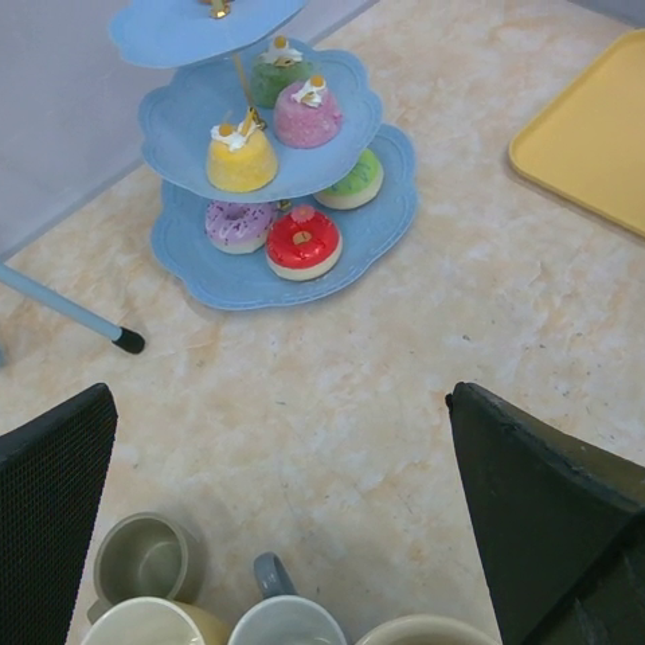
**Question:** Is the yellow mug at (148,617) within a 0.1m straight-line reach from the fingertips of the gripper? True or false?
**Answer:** False

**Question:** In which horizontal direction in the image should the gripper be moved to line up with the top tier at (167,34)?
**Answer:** Left

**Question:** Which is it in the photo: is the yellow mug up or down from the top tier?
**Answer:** Down

